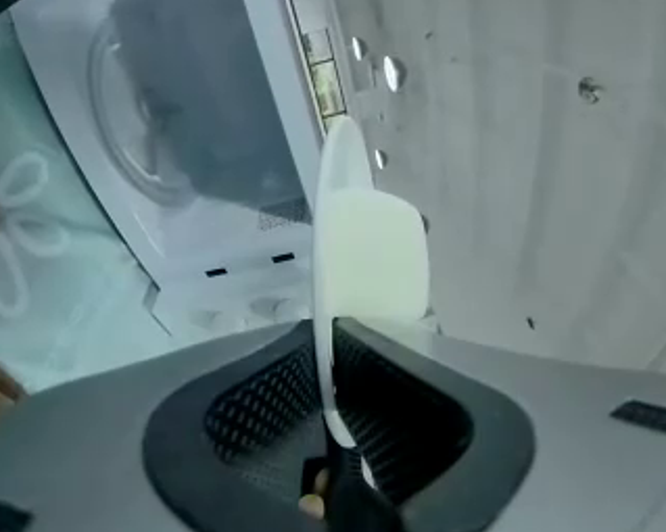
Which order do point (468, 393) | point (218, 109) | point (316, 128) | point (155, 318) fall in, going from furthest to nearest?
point (218, 109) > point (155, 318) > point (316, 128) > point (468, 393)

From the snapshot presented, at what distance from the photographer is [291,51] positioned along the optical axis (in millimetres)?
199

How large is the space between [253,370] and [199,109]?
0.486m

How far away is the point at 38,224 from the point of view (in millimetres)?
213

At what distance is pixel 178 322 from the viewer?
0.365m

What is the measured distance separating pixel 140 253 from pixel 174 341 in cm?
13.3

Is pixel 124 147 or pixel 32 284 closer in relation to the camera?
pixel 32 284

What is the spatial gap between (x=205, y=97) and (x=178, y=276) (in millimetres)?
292

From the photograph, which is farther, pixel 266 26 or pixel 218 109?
pixel 218 109

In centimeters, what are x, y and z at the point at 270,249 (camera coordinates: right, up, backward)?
(-6.7, 1.7, -33.6)

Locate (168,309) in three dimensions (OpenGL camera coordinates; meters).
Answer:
(-0.191, -0.059, -0.354)

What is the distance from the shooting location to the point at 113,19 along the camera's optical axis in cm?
23.5

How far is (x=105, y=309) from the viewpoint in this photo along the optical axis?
0.291 meters

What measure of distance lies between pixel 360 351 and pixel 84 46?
34.9 cm

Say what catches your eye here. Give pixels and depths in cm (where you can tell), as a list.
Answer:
- microwave (178, 124): 39.8 cm
- plate (339, 240)

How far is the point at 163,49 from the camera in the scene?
0.353 metres

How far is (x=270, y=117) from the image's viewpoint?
0.468 metres

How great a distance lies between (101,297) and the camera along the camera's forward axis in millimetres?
286
